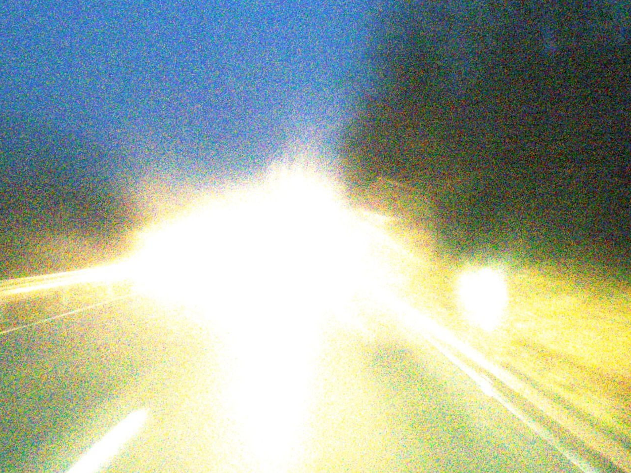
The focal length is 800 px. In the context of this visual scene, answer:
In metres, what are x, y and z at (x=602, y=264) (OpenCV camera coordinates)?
(5.00, 0.47, 13.79)

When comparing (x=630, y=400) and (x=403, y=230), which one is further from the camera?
(x=403, y=230)

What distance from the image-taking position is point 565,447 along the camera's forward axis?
20.4 feet

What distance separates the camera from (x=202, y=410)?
7.22 metres

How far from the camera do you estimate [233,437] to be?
649 cm

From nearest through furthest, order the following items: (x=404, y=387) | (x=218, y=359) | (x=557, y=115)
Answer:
(x=404, y=387) → (x=218, y=359) → (x=557, y=115)

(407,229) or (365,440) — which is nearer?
(365,440)

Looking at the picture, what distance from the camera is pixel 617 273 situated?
12622mm

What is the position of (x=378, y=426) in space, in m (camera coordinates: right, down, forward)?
(0.53, 1.52, 6.68)

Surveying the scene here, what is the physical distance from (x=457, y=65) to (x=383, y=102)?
13538mm

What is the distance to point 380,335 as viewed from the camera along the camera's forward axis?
509 inches

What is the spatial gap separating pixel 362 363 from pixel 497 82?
17098mm

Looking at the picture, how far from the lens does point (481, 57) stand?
81.2ft

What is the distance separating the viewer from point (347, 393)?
27.2ft

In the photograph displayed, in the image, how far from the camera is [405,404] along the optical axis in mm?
7728

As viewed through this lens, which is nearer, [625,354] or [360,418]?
[360,418]

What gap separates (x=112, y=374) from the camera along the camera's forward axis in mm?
9063

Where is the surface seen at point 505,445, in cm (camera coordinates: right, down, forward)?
(147, 154, 615)

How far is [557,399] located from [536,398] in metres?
0.43

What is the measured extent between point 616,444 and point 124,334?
879cm

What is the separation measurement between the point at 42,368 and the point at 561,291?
8.31 meters

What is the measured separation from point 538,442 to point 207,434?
2.64 metres

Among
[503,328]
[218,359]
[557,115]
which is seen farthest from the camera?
[557,115]
